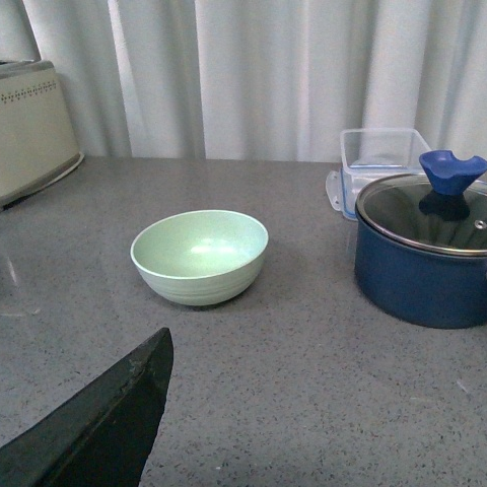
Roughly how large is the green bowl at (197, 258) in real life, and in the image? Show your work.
True size ≈ 12.3 cm
Edges: (131, 257), (263, 257)
Size in the image = 263 − 131 = 132 px
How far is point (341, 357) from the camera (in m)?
0.346
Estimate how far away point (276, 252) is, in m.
0.493
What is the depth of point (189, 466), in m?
0.264
